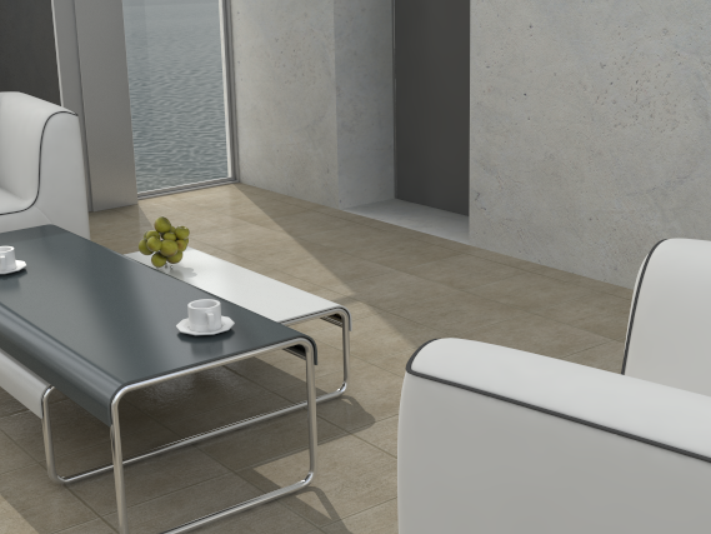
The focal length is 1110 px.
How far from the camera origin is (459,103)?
5.08 meters

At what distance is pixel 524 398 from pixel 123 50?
438 centimetres

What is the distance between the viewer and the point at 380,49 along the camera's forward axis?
5.33 meters

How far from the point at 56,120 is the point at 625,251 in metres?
2.09

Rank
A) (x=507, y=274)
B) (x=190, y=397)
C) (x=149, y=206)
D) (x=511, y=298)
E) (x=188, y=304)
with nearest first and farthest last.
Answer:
(x=188, y=304)
(x=190, y=397)
(x=511, y=298)
(x=507, y=274)
(x=149, y=206)

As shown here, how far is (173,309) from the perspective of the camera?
270cm

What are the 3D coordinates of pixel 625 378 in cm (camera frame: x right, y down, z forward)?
(33, 14, 138)

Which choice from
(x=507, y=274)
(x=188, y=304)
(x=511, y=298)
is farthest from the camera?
(x=507, y=274)

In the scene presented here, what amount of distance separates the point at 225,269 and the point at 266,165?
7.98ft

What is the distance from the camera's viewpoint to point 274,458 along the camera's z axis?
278 centimetres

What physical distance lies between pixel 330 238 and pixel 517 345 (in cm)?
151

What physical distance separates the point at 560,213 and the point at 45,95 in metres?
2.52

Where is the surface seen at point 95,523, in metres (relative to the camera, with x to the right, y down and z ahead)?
(-0.59, 0.58, 2.48)

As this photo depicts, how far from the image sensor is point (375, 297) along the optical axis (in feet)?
13.2

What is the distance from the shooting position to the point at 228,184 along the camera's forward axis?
601 centimetres

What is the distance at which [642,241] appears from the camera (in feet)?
13.0

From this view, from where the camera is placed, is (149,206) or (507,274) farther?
(149,206)

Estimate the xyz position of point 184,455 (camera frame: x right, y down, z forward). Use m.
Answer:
(-0.44, 0.48, 2.80)

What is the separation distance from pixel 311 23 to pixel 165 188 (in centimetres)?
122

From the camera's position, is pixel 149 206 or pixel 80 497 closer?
pixel 80 497

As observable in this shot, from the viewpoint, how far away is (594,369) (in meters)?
1.42

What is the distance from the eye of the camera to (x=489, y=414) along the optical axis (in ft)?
4.68

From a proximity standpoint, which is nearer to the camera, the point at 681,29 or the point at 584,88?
the point at 681,29
